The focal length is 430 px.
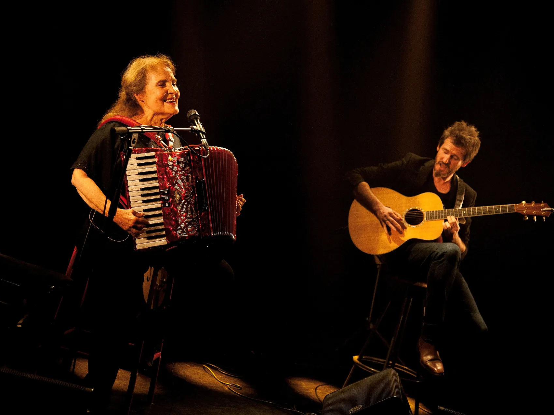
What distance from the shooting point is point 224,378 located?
311cm

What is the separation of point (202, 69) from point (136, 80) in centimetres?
116

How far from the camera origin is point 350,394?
2172 mm

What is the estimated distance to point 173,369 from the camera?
3.12 meters

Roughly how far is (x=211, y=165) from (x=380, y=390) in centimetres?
137

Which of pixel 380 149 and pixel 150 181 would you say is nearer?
pixel 150 181

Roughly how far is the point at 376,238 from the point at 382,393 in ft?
5.15

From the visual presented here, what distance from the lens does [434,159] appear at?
147 inches

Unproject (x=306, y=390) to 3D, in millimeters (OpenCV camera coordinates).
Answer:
(211, 1324, 3143)

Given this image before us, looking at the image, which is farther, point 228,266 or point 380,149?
point 380,149

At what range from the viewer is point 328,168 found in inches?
156

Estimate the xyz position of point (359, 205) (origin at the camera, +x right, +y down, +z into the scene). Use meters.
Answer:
(0.67, -0.02, 3.53)

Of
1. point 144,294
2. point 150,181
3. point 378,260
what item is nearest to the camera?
point 150,181

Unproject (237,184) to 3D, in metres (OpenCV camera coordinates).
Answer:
(-0.34, -0.20, 3.76)

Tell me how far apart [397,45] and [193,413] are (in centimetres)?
342

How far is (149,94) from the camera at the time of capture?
8.77 feet

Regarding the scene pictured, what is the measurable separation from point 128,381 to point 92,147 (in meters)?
1.45

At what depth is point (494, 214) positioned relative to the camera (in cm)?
350

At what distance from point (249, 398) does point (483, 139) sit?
2.86 meters

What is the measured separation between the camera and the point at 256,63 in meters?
3.84

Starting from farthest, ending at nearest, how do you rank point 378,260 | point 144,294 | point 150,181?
point 378,260 > point 144,294 > point 150,181

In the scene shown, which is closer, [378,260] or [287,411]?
[287,411]

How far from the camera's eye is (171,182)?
212cm
